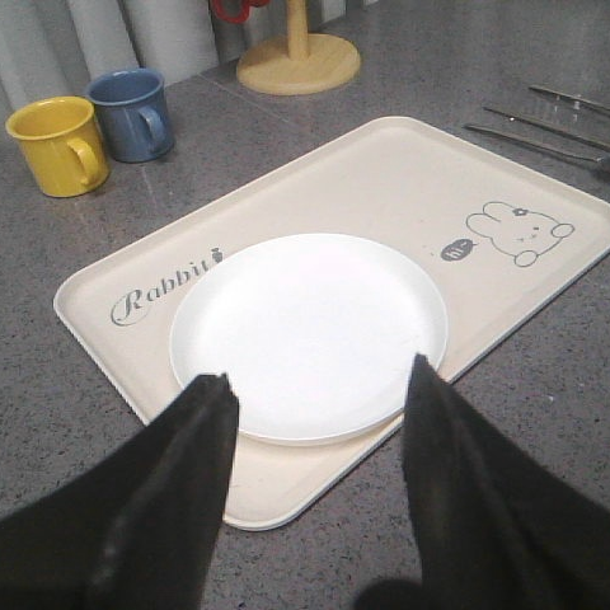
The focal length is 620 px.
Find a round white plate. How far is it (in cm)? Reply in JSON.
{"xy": [314, 320], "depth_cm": 43.3}
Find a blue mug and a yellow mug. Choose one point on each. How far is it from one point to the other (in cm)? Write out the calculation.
Blue mug: at (128, 98), depth ≈ 62.1 cm
Yellow mug: at (55, 130), depth ≈ 58.4 cm
Gap across the image ≈ 7.0 cm
Depth gap = 62.1 - 58.4 = 3.7 cm
Total distance = √(gap across the image² + depth gap²) = √(7.0² + 3.7²) = 7.9 cm
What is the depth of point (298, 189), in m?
0.56
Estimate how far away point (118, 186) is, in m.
0.59
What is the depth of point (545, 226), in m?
0.50
